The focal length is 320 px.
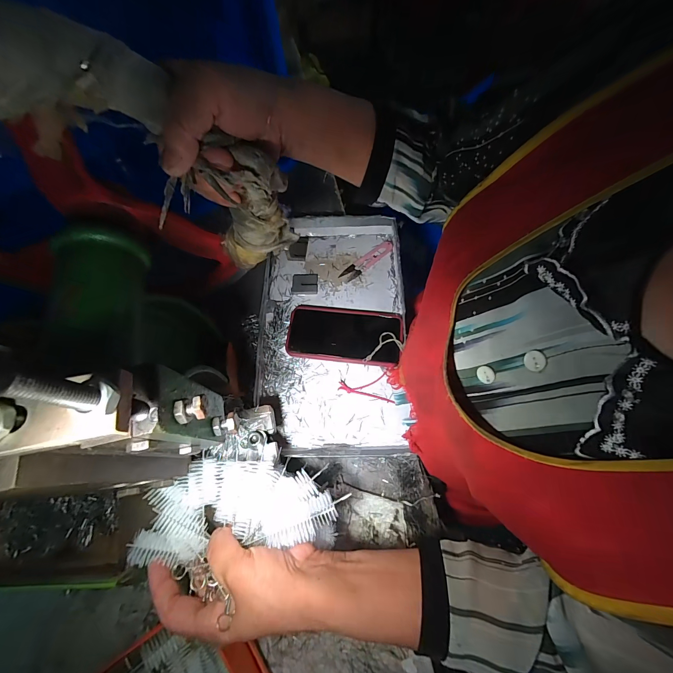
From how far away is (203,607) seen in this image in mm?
244

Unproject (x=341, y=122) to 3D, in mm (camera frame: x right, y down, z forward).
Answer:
(4, -180, 268)

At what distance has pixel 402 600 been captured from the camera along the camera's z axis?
0.782 feet

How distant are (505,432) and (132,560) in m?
0.311

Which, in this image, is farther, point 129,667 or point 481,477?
point 129,667

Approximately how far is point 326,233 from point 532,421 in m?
0.426

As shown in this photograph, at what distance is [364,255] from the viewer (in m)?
0.516

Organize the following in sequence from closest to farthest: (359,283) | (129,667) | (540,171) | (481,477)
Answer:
(540,171)
(481,477)
(129,667)
(359,283)

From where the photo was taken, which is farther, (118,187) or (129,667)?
(129,667)

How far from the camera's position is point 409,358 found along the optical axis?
0.330 meters

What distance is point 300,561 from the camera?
0.254 m

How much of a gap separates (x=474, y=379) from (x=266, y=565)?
20.9cm

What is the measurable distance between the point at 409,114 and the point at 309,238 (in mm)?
259

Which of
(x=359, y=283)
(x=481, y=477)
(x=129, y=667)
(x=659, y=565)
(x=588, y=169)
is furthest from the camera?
(x=359, y=283)

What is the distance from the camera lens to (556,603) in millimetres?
228

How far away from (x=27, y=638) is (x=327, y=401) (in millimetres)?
411

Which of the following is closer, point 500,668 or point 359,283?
point 500,668

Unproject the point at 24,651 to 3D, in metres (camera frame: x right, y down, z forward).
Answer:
(-0.332, 0.336, 0.339)

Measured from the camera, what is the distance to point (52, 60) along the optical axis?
162mm

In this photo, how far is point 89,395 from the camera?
0.123 meters

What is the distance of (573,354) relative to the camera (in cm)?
18.0

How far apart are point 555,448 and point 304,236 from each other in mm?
455

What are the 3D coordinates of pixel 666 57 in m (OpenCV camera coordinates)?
(0.165, -0.140, 0.160)
